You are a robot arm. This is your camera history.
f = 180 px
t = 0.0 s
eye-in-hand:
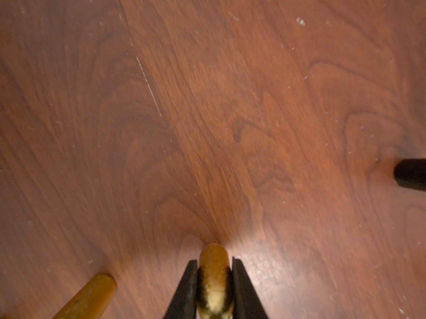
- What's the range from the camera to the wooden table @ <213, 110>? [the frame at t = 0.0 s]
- Its depth is about 4.6 inches.
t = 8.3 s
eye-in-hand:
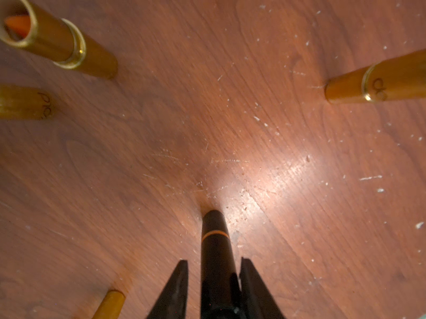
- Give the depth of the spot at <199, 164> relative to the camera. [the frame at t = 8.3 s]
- Approximately 5.5 inches.
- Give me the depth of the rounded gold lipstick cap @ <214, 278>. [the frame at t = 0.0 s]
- 3.0 inches, roughly.
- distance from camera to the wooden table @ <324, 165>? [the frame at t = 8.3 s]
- It's about 5.7 inches away.
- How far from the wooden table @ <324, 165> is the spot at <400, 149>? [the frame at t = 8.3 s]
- About 2.5 inches, straight-line.
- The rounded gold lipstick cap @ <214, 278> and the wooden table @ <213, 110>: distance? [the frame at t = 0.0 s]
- Just about 3.5 inches.
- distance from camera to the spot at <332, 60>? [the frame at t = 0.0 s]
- Depth: 4.7 inches.
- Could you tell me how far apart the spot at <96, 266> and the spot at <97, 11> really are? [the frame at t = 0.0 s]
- My estimate is 6.0 inches.
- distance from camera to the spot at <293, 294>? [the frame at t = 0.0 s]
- I'd estimate 4.8 inches.
